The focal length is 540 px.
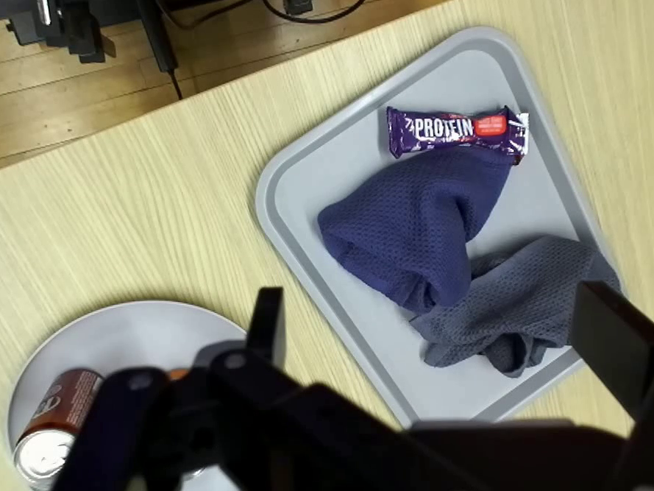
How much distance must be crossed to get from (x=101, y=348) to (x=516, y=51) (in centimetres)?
49.4

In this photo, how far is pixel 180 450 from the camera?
0.109m

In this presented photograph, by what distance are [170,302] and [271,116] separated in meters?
0.201

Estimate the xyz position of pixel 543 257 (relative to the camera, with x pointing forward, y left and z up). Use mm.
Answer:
(554, -223, -12)

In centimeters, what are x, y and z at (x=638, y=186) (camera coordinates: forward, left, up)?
(61.2, -35.6, 6.7)

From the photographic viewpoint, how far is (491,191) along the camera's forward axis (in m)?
0.540

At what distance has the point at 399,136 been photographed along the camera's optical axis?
51.1 cm

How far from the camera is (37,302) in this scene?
50.1cm

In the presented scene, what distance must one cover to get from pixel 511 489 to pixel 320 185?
45.9 centimetres

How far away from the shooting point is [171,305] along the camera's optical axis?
514 millimetres

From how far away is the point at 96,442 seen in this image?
3.52 inches

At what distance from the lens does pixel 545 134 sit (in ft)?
1.810

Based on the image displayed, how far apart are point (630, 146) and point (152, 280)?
20.89 inches

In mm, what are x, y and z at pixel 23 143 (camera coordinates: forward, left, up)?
(1151, 650, 217)

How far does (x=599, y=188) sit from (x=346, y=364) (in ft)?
1.127

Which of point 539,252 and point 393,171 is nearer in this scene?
point 393,171

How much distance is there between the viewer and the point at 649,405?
89 mm

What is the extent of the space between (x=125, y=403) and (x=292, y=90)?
436 mm

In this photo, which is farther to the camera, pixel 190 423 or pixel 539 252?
pixel 539 252

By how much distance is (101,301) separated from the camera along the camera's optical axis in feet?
1.683

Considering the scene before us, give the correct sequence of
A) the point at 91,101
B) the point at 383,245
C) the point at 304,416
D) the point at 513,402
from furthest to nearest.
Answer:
the point at 91,101 > the point at 513,402 > the point at 383,245 > the point at 304,416

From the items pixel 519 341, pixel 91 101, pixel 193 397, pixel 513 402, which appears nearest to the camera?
pixel 193 397

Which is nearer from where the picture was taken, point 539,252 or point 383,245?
point 383,245
